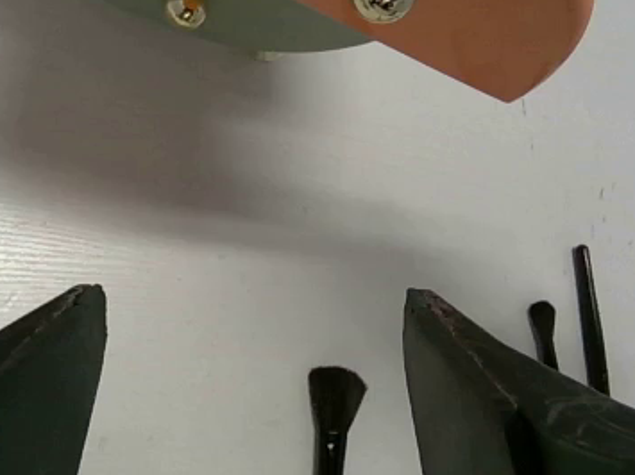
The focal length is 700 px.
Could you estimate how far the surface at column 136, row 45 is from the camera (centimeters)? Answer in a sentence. The camera is separated from the surface at column 136, row 45 by 39.5 centimeters.
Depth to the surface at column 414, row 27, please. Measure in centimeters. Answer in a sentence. The distance from the camera to the surface at column 414, row 27 is 25.1 centimeters.
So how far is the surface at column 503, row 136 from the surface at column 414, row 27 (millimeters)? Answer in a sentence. From the surface at column 503, row 136 to the surface at column 414, row 27 it is 365 millimeters.
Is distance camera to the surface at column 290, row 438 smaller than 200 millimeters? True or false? false
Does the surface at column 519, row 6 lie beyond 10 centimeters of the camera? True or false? true
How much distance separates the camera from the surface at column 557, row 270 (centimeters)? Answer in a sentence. Looking through the camera, the surface at column 557, row 270 is about 61.0 centimeters away.
